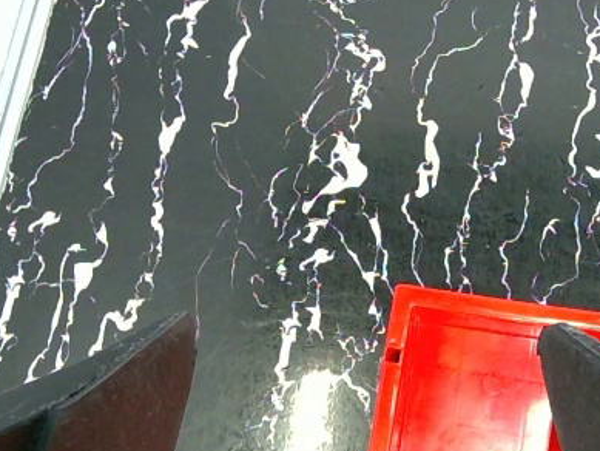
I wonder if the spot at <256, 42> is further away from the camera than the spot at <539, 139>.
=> Yes
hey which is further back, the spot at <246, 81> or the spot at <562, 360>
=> the spot at <246, 81>
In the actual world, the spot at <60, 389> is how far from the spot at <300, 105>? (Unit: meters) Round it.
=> That's roughly 0.33 m.
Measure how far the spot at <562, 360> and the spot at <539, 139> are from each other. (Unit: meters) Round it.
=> Close to 0.27 m.
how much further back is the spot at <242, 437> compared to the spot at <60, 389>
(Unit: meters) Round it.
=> Depth difference is 0.27 m.
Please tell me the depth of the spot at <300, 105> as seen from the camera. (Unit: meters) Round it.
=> About 0.41 m.
